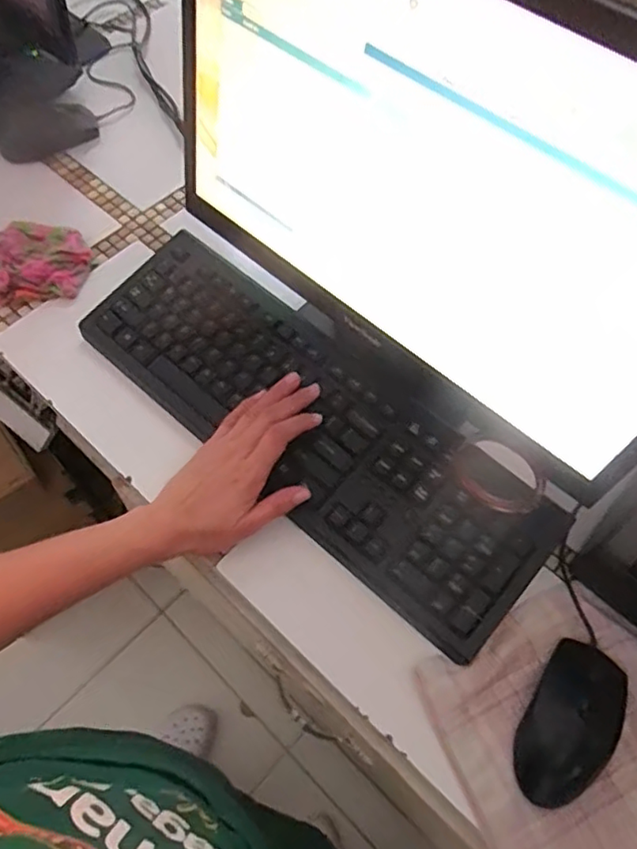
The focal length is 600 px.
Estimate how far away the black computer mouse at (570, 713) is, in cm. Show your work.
Endpoints: (604, 652), (534, 805)
Actual size: about 11.7 cm
Apparent size = sqrt((604 - 534)^2 + (805 - 652)^2) = 168 px
Distance from the camera = focal length * actual size / apparent size = 600 * 11.7 / 168 = 41.8 cm
